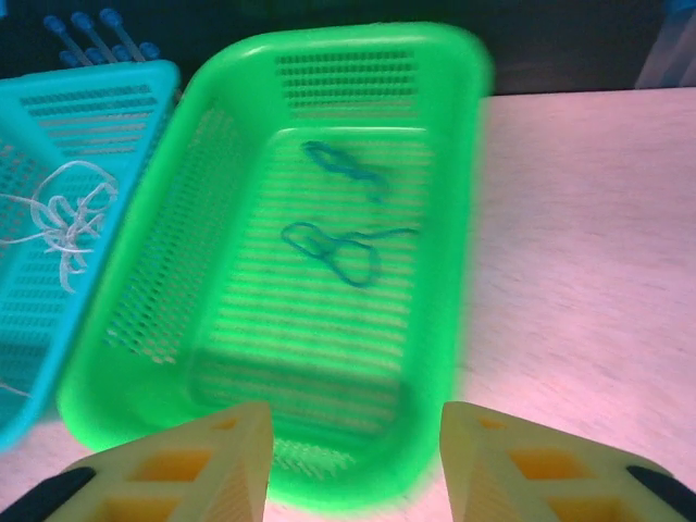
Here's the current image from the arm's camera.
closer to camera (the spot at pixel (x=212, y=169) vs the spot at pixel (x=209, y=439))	the spot at pixel (x=209, y=439)
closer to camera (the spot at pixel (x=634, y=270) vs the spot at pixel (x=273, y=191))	the spot at pixel (x=634, y=270)
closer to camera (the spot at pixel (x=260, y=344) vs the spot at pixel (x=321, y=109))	the spot at pixel (x=260, y=344)
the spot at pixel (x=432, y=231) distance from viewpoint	37.3 cm
